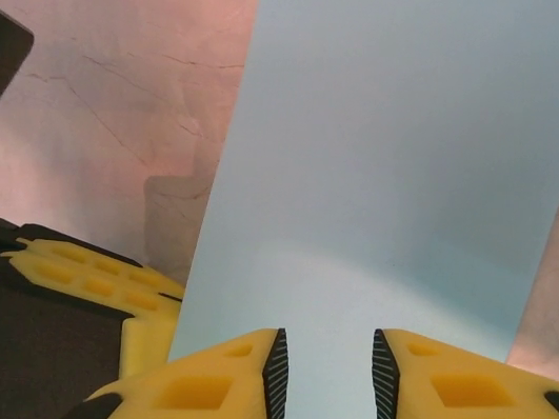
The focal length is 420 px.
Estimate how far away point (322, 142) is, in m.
0.125
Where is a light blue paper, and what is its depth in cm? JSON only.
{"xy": [423, 76], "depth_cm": 10.9}
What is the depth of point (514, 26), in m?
0.098
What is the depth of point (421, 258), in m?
0.116
